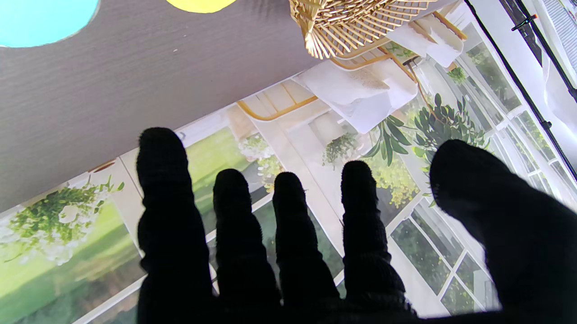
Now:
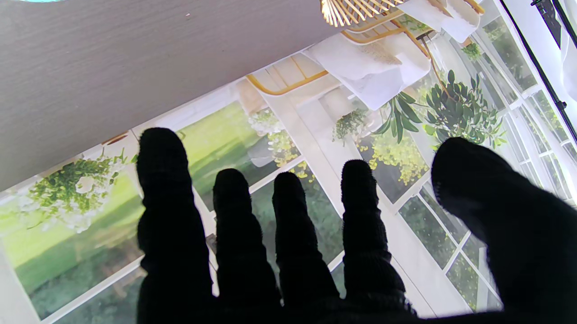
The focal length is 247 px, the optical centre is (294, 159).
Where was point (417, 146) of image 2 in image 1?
[407, 168]
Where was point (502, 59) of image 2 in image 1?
[487, 82]
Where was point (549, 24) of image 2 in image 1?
[531, 46]
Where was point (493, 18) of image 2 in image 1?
[475, 44]
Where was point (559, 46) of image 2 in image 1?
[541, 67]
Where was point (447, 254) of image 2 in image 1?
[441, 279]
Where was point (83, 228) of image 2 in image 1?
[64, 260]
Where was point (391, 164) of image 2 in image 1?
[382, 187]
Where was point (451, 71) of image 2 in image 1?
[437, 94]
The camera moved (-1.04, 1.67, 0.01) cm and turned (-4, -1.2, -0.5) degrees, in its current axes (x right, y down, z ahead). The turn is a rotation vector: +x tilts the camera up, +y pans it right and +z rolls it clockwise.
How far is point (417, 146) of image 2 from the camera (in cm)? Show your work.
In image 1: (407, 168)
Lens distortion: small
Corrected for the turn = (407, 168) rotated by (4, 1.2, 0.5) degrees = (413, 152)
Shift in y = 152 - 146 = 6 px, too small to triangulate
Depth ≈ 64.5 cm
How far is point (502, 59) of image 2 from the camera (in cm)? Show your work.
In image 1: (487, 82)
Lens distortion: small
Corrected for the turn = (487, 82) rotated by (4, 1.2, 0.5) degrees = (501, 63)
Shift in y = 63 - 59 = 4 px, too small to triangulate
Depth ≈ 103.6 cm
